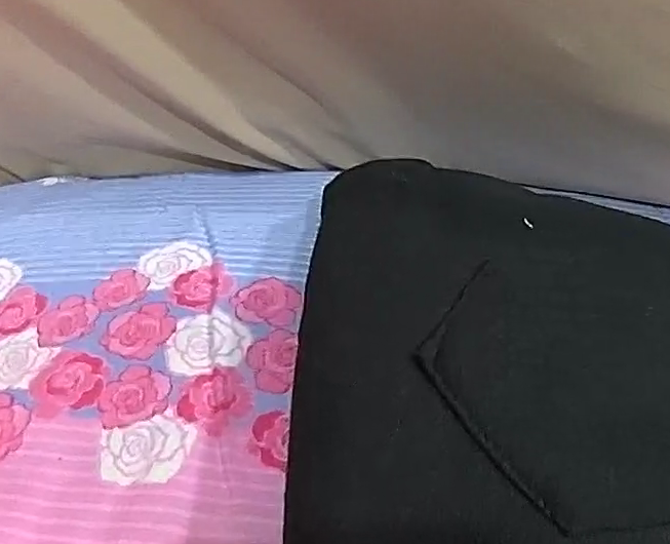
- Please estimate how far the surface at x=476, y=425 lies from the surface at x=7, y=13. A rough figure will do. Reply in plain English.
- approx 316 millimeters
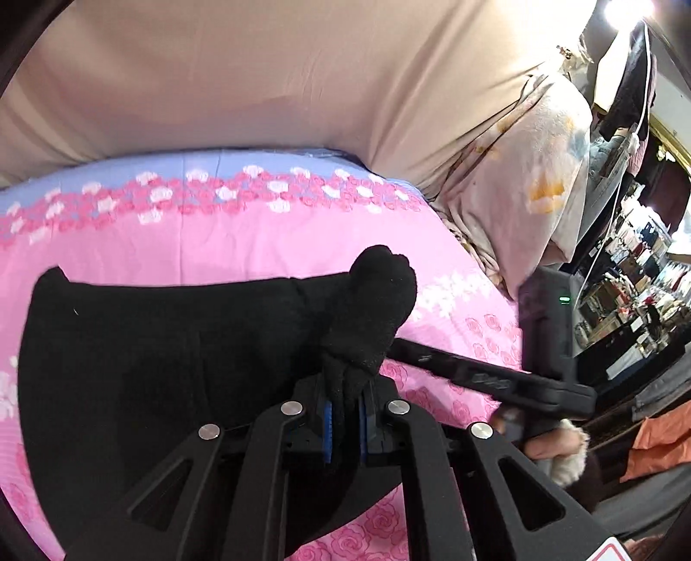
- Please estimate how far the surface at x=279, y=194 lies from the surface at x=442, y=167. A rough figure will do. Reply in plain English.
- approx 465 millimeters
